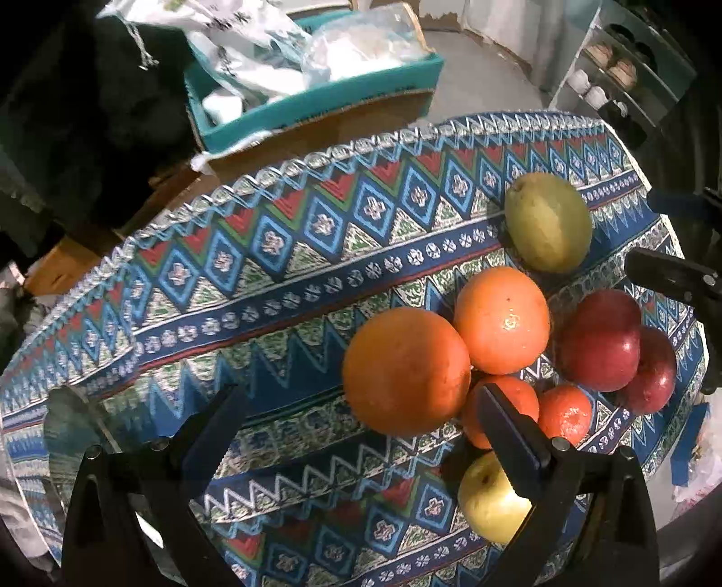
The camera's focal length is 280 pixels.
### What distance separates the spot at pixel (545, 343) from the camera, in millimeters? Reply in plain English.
The depth of the spot at pixel (545, 343) is 134 millimeters.

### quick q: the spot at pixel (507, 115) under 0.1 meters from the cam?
No.

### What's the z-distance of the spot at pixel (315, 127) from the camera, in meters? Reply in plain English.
The camera is separated from the spot at pixel (315, 127) by 0.304 meters.

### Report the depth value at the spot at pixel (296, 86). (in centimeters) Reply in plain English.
The camera sees the spot at pixel (296, 86) at a depth of 28.3 centimeters.

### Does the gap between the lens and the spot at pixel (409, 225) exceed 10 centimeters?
Yes.

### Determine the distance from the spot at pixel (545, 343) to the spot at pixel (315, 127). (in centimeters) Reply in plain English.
The 3D distance between the spot at pixel (545, 343) and the spot at pixel (315, 127) comes to 34.6 centimeters.

